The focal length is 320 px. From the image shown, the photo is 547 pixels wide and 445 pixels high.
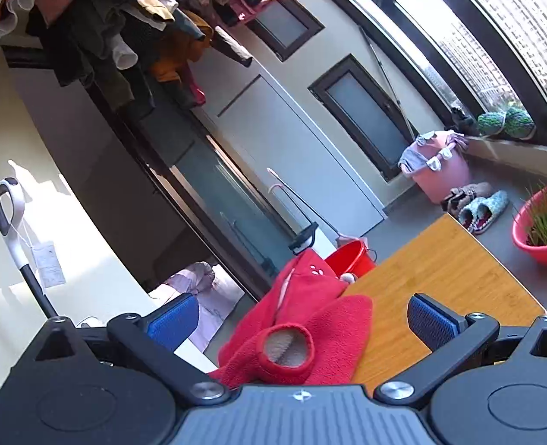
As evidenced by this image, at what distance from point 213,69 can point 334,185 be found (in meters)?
1.368

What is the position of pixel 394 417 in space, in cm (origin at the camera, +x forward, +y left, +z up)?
(4.8, -2.1, -3.6)

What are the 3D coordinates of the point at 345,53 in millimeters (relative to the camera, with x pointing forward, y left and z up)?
(2147, -519, 1270)

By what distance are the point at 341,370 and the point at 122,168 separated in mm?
2712

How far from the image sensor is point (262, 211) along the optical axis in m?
2.486

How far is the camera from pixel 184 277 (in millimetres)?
2042

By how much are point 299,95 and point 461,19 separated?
1586 millimetres

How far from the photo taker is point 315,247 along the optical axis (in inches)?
79.75

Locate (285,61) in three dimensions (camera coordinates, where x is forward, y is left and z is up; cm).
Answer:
(228.5, -7.3, 124.6)

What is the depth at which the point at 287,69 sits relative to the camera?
2.298 metres

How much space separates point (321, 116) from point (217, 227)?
47.51 inches

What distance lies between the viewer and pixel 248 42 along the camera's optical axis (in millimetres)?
2313

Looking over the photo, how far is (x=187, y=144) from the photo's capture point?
2.260 meters

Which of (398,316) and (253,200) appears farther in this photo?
(253,200)

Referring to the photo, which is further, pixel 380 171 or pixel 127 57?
pixel 380 171

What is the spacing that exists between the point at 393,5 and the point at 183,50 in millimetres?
1200

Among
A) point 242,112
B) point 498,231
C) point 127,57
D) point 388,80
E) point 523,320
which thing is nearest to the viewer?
point 523,320

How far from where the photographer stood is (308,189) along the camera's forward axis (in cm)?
247.3

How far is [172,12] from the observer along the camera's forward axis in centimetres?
113.0

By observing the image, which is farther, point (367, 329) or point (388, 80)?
point (388, 80)

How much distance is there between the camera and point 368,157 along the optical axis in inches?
92.30

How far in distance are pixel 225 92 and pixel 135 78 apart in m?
1.192

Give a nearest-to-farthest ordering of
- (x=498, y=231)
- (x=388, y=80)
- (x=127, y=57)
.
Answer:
(x=498, y=231), (x=127, y=57), (x=388, y=80)
